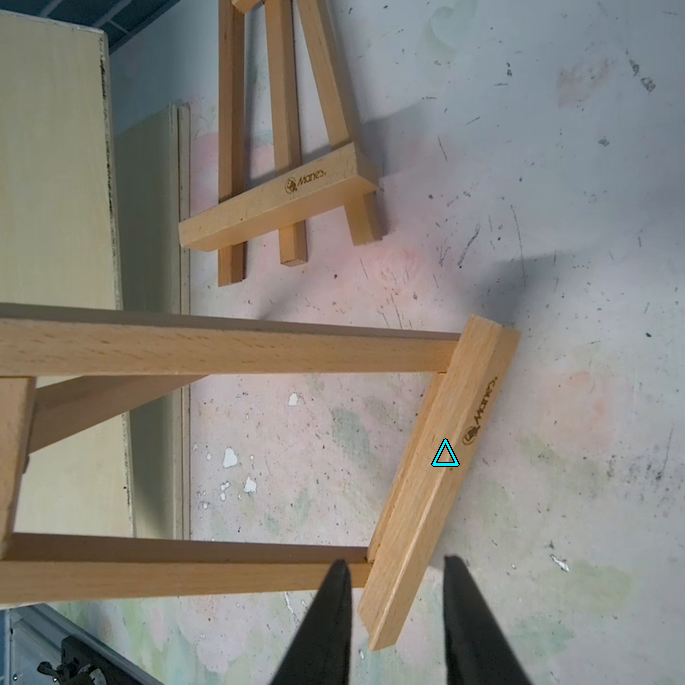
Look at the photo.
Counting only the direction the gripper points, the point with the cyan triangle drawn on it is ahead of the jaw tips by 10cm.
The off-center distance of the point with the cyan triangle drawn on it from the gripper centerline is 3cm to the right.
